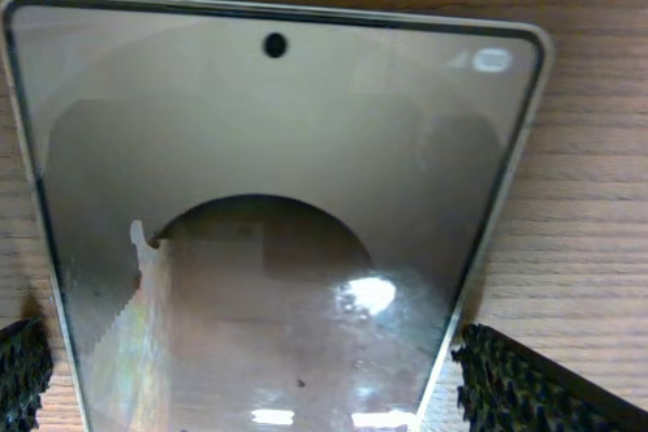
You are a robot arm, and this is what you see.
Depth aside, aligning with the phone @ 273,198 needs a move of zero centimetres to the right and four centimetres up.
